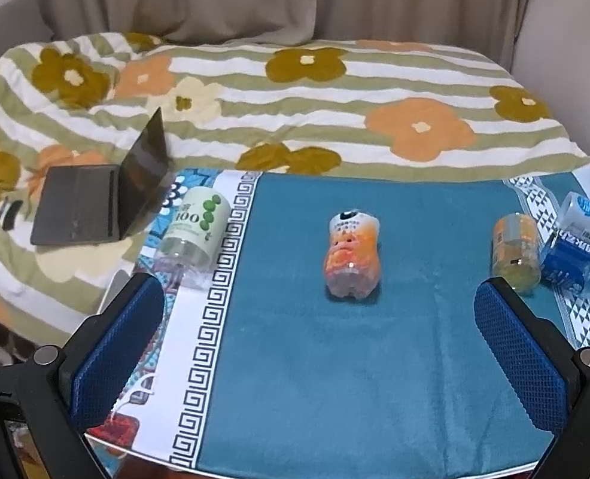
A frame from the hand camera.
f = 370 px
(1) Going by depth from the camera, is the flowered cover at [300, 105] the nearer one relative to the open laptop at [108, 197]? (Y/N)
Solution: N
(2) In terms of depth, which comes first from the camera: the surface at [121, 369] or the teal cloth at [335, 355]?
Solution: The surface at [121, 369]
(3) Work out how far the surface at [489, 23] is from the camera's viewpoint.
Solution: 1223 millimetres
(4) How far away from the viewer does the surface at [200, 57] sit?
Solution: 1142 millimetres
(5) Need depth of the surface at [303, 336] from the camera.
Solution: 377 millimetres
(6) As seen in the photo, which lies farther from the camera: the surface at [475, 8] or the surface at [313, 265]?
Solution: The surface at [475, 8]
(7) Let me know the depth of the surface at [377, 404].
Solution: 325 millimetres
